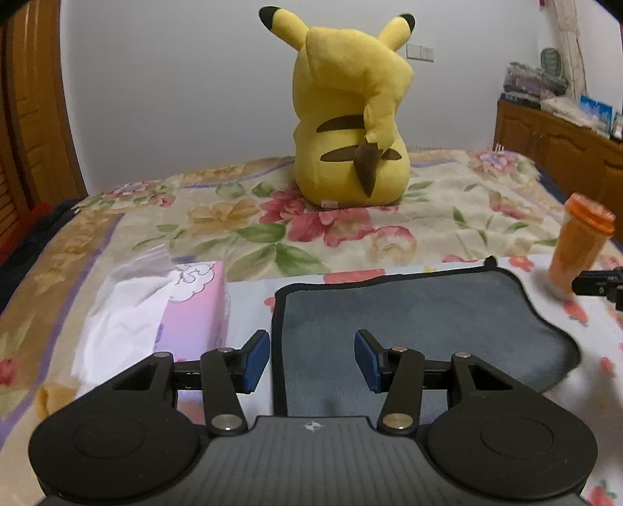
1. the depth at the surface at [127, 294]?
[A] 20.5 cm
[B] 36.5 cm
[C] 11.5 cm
[A]
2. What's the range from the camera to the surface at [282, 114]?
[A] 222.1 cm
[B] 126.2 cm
[B]
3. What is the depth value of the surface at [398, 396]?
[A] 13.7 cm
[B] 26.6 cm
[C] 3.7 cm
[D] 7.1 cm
[D]
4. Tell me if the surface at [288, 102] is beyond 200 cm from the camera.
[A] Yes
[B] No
[B]
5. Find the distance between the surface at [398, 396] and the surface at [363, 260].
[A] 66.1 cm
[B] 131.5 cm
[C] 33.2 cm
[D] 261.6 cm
[C]
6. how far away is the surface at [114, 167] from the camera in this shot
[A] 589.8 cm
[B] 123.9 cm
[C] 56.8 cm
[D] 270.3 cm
[B]
